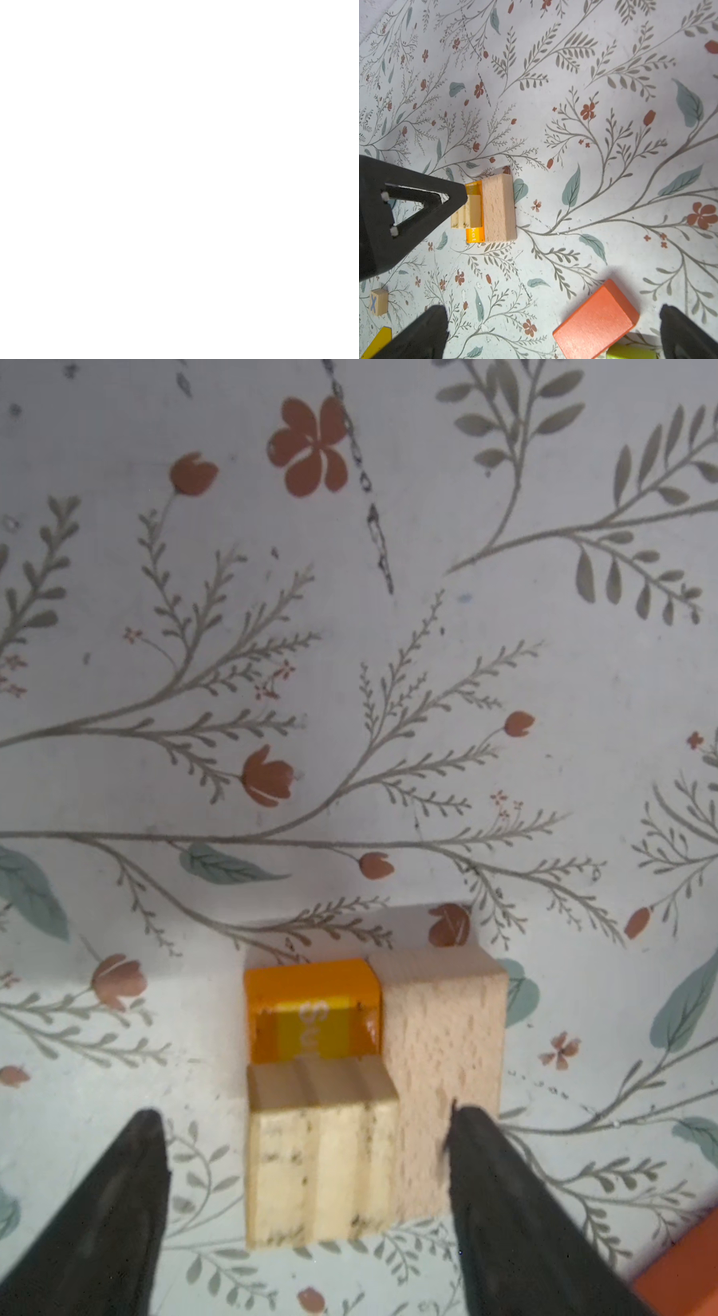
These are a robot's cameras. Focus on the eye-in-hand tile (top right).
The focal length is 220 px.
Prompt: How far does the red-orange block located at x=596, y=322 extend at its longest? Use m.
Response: 0.063

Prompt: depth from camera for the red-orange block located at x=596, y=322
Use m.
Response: 0.154

